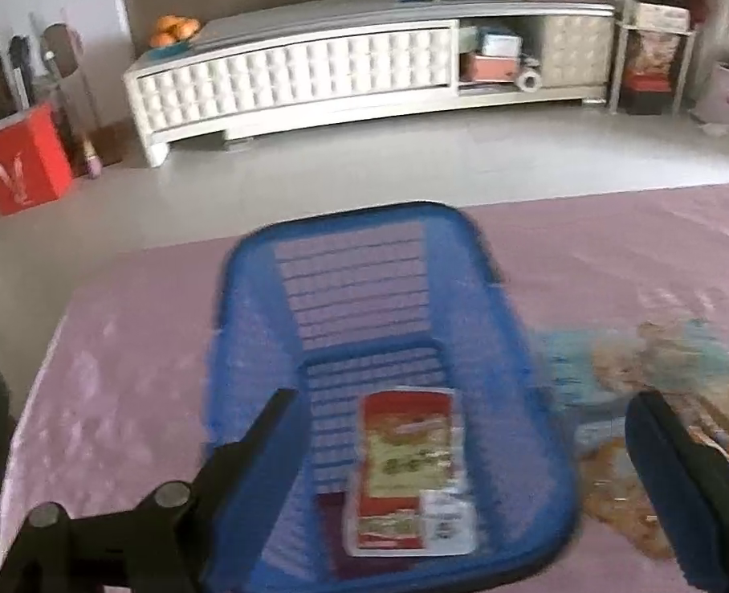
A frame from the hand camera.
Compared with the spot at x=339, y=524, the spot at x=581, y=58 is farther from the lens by 1.15 m.
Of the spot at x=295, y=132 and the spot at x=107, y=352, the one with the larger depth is the spot at x=295, y=132.
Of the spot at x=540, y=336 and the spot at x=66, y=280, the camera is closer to the spot at x=540, y=336.
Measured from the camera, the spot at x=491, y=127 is 1.57 m away.
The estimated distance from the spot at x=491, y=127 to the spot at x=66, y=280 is 1.48 m.
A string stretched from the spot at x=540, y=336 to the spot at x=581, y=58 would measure 1.53 m.
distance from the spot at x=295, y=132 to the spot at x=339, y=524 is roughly 1.57 m
